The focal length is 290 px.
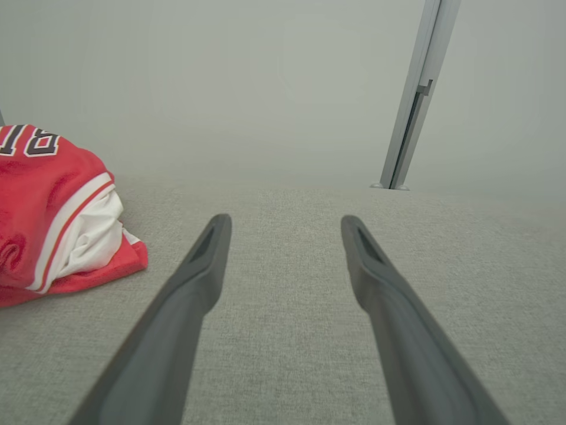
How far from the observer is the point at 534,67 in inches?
22.77

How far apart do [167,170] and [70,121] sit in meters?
0.258

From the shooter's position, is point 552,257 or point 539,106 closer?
point 552,257

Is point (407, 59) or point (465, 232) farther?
point (407, 59)

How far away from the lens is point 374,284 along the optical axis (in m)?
0.074

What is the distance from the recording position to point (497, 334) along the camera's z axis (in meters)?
0.215

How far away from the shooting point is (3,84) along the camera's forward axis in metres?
0.681

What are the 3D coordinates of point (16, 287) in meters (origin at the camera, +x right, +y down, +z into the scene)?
(-0.187, 0.053, 0.204)

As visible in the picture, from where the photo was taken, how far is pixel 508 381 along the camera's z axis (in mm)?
187

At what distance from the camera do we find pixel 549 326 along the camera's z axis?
0.724 feet

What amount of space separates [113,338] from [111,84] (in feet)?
2.177

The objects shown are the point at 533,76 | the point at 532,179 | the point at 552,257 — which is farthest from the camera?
the point at 532,179

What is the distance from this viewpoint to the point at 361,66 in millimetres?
609

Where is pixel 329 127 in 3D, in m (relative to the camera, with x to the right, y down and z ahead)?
(0.111, -0.204, 0.683)

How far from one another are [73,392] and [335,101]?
0.647 metres

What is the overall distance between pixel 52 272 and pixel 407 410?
263 millimetres

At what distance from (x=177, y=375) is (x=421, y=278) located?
24.9 centimetres

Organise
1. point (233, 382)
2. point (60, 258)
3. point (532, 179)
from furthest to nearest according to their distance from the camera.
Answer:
point (532, 179) → point (60, 258) → point (233, 382)

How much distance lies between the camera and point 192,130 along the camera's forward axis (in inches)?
27.98

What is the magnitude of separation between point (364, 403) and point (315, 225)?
0.185 m

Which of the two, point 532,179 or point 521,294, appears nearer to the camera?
point 521,294

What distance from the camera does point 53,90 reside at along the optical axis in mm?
682

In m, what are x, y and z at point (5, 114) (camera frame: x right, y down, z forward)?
(-0.707, -0.248, 0.723)
